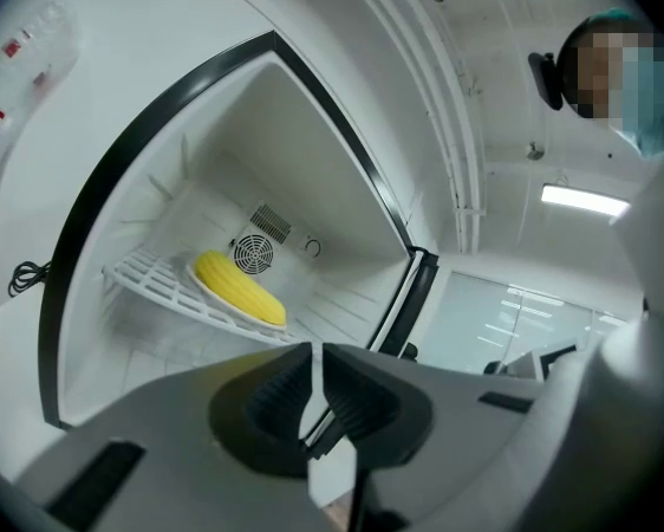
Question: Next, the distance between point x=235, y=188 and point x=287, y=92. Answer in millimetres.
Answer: They're about 207 millimetres apart.

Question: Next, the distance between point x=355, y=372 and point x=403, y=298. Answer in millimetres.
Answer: They're about 280 millimetres apart.

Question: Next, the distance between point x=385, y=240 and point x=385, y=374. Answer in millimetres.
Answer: They're about 274 millimetres apart.

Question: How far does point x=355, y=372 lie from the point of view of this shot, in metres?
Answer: 0.08 metres from the camera.

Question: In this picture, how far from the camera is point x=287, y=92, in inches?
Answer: That's 5 inches.

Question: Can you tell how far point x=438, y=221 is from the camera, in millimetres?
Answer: Maybe 2368 millimetres.

